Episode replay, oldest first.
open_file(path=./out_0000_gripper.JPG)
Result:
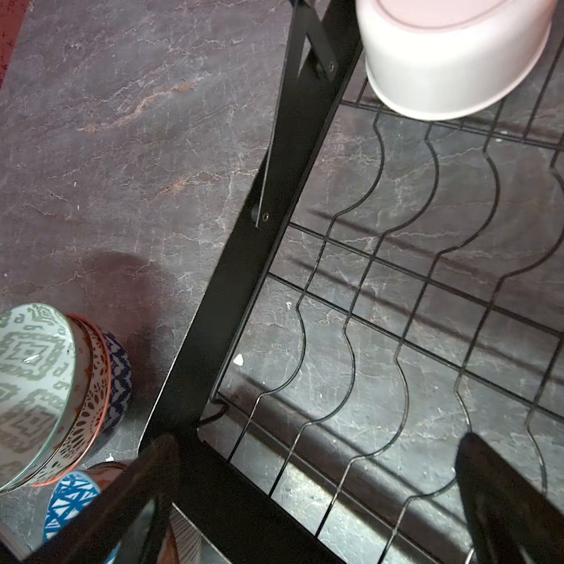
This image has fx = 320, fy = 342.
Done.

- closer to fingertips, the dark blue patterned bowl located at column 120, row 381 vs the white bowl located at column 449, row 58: the white bowl
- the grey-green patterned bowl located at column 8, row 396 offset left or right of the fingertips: 238 millimeters left
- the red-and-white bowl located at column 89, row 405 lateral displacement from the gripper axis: 156 millimeters left
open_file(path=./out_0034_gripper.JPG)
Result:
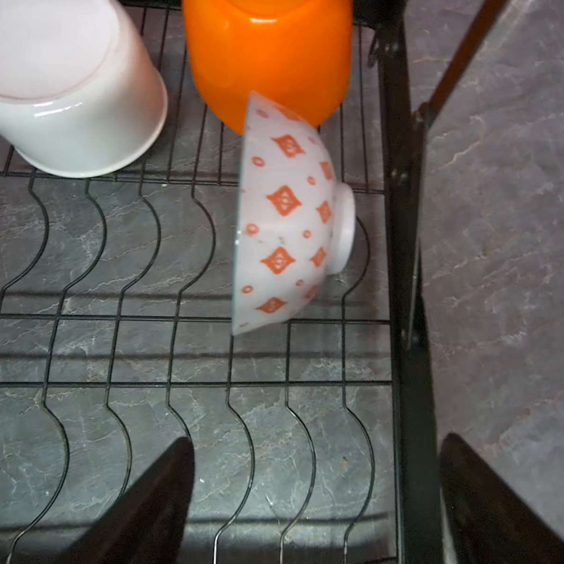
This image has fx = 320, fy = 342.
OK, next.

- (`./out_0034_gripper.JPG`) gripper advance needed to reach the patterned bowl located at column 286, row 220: 59 millimeters
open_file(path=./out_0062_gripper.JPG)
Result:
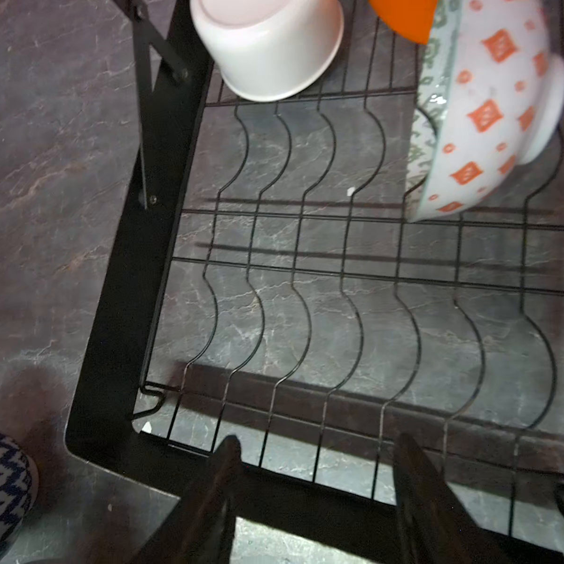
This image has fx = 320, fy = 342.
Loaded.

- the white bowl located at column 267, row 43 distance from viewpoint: 208 millimeters
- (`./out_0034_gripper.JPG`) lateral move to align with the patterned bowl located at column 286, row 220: 8 millimeters left
